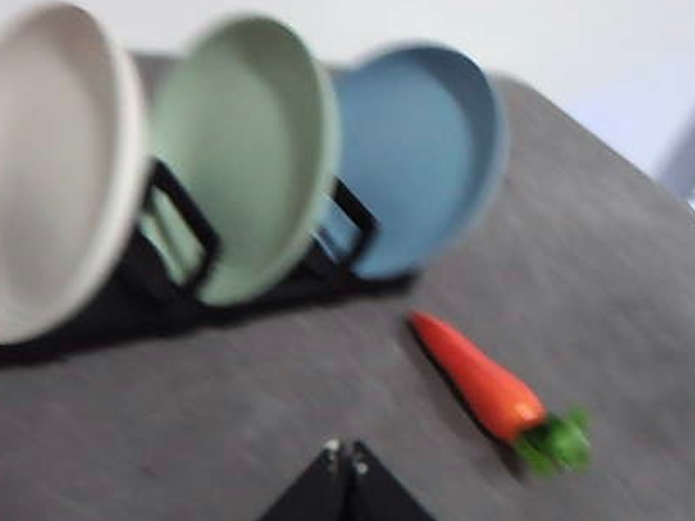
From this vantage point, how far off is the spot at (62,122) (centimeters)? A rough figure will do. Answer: Looks like 48 cm.
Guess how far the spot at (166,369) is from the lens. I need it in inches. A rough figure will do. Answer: The spot at (166,369) sits about 20 in away.
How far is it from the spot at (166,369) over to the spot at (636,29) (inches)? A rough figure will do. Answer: 48 in
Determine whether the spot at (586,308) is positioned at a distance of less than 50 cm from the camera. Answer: no
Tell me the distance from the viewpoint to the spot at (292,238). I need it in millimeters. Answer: About 513 mm from the camera.
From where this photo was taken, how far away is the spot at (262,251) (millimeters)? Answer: 542 mm.
